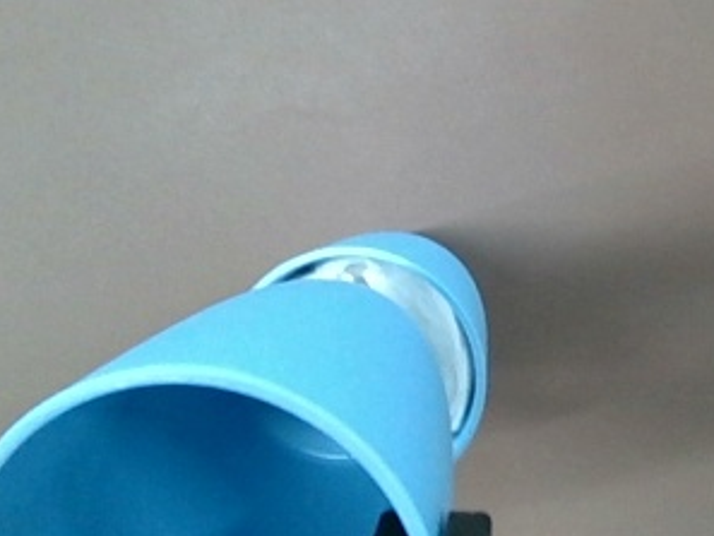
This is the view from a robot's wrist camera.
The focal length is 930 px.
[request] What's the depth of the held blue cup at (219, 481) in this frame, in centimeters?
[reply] Around 22.8 centimeters
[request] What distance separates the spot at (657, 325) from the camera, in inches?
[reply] Around 14.2 inches
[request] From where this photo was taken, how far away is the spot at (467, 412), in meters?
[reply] Around 0.274 meters
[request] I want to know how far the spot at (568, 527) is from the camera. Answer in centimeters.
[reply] Around 38.3 centimeters
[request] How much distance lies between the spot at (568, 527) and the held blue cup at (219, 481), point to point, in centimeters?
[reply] Around 20.4 centimeters
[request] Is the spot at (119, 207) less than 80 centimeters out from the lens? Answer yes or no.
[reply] Yes
